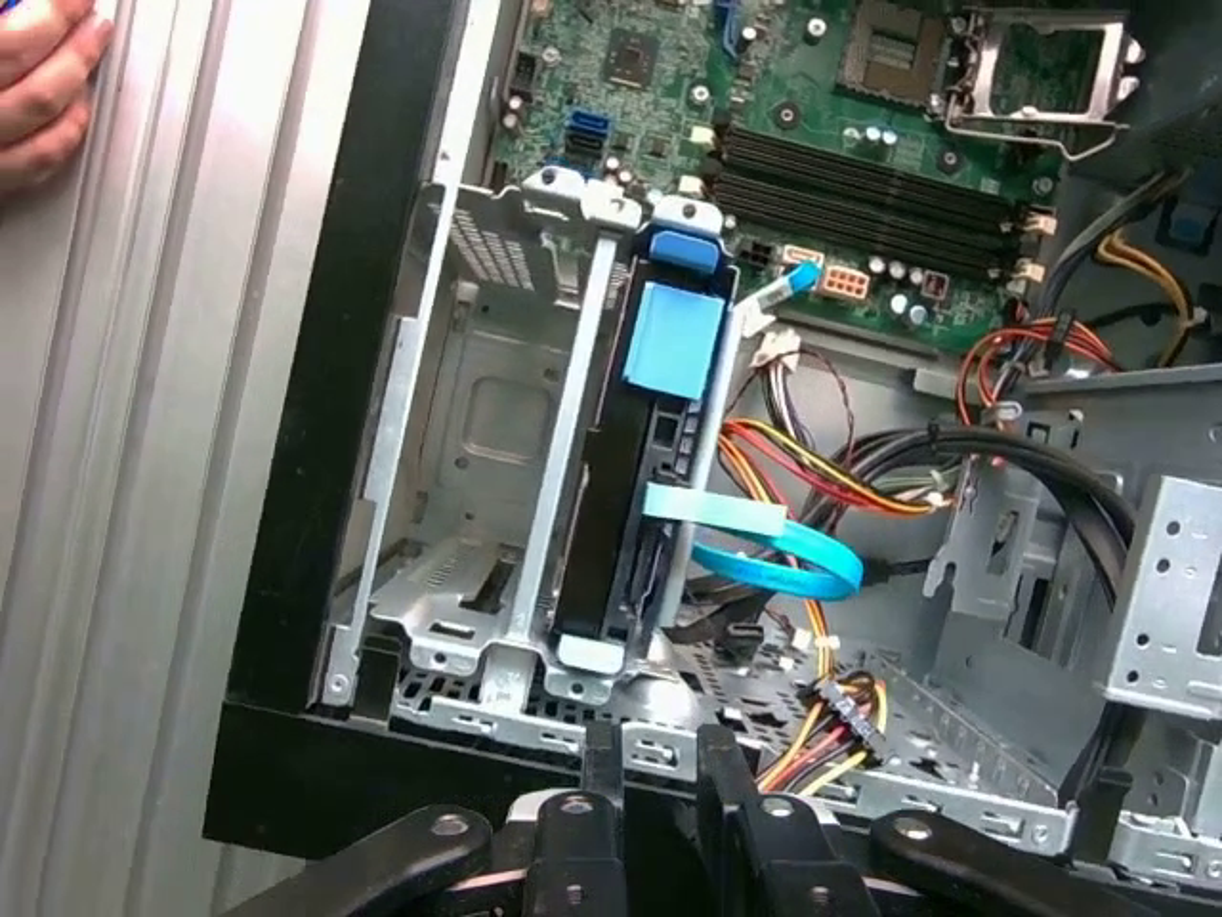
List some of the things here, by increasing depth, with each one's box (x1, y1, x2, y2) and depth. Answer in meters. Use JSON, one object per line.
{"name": "blue ribbon cable", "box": [643, 483, 863, 602], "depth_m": 0.191}
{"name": "black memory slot", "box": [722, 128, 1022, 231], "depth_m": 0.322}
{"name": "green motherboard", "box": [495, 0, 1092, 353], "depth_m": 0.326}
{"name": "black memory slot", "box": [714, 176, 1016, 279], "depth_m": 0.330}

